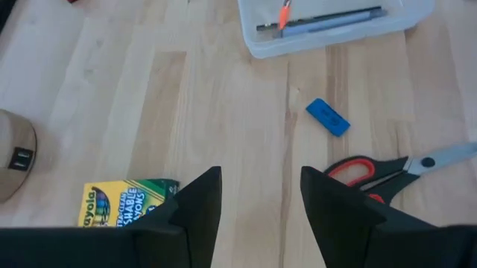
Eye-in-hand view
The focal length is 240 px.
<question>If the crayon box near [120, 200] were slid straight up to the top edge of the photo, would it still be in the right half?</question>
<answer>no</answer>
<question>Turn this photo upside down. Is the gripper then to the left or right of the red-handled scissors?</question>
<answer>right</answer>
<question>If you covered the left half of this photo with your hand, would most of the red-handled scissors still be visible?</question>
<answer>yes</answer>
